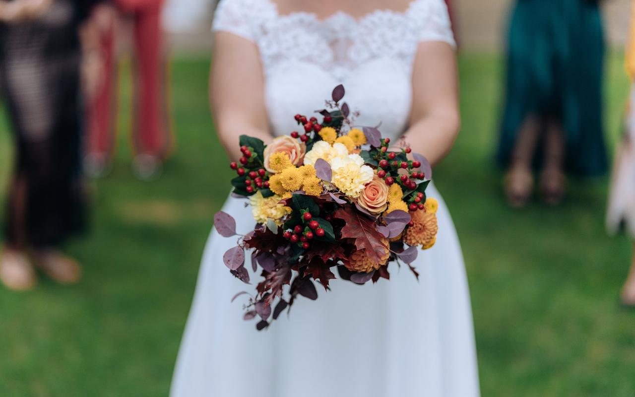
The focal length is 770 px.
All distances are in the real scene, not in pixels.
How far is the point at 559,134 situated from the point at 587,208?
2.10 feet

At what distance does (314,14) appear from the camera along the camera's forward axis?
8.18ft

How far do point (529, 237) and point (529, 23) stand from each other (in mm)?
1585

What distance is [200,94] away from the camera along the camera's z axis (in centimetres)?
1002

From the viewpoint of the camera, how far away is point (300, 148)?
7.06 ft

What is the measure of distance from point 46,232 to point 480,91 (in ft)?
20.3

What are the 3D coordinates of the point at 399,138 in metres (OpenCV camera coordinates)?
(0.27, -0.20, 2.51)

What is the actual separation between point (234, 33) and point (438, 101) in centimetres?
69

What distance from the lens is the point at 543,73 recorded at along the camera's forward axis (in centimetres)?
566

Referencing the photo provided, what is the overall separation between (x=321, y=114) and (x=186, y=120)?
6.80 m

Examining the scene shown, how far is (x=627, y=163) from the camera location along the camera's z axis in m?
4.34

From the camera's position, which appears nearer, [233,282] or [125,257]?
[233,282]

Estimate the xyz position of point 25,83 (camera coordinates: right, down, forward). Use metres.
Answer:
(-1.72, -0.68, 4.52)

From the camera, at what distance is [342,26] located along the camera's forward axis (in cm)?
250

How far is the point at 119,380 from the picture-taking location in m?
4.05

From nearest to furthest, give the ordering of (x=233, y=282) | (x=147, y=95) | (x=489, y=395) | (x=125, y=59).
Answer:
(x=233, y=282)
(x=489, y=395)
(x=147, y=95)
(x=125, y=59)

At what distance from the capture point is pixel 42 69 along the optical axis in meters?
4.55

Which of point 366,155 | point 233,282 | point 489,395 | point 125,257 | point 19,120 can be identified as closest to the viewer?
point 366,155

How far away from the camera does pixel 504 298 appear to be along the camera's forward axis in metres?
4.86

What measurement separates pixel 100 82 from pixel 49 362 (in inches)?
130

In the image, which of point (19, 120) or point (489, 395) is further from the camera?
point (19, 120)

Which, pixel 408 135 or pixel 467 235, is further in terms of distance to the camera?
pixel 467 235

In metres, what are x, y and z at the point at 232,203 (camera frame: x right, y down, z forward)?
(-0.30, 0.02, 2.72)
